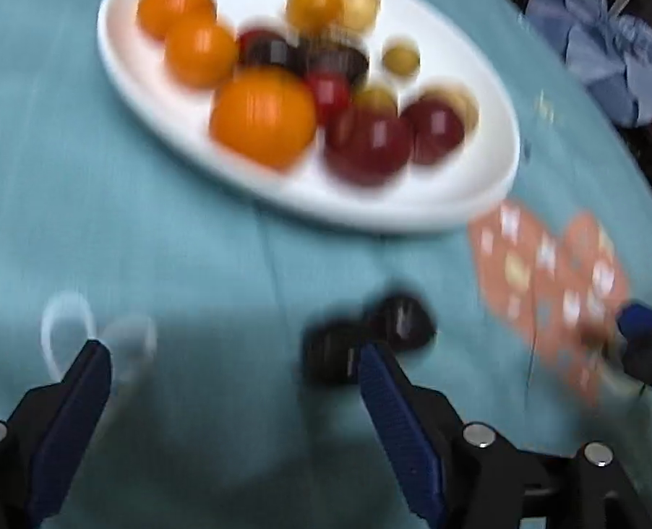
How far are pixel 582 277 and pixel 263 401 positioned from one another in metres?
0.221

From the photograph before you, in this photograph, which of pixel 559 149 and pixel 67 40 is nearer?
pixel 67 40

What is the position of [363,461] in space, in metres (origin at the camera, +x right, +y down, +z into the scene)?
(0.017, 0.074, 0.157)

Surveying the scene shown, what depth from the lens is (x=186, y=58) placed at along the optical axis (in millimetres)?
182

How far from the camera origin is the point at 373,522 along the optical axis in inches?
5.75

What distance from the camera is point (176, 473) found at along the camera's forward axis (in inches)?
5.12

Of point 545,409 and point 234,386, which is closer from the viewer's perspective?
point 234,386

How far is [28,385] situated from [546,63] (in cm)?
50.7

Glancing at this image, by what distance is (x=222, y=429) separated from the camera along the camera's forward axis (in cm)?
14.4

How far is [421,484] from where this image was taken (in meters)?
0.079

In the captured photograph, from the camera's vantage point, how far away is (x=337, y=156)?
0.627ft

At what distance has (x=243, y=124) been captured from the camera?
16.4cm

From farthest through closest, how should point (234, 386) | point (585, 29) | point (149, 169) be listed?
point (585, 29) → point (149, 169) → point (234, 386)

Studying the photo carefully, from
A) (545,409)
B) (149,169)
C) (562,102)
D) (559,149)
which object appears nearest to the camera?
(149,169)

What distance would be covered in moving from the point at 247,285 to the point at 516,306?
0.145m

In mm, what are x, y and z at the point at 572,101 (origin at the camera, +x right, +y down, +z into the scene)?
(259, -153, 378)

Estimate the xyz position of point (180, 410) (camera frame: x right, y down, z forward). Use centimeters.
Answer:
(-4.8, 5.1, 14.1)

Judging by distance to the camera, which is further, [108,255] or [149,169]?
[149,169]

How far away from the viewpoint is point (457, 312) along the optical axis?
209 millimetres

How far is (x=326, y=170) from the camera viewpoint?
8.24 inches

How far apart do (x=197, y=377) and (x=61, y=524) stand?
0.072 m

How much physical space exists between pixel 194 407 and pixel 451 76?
269 millimetres

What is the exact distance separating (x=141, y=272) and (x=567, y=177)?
301 mm
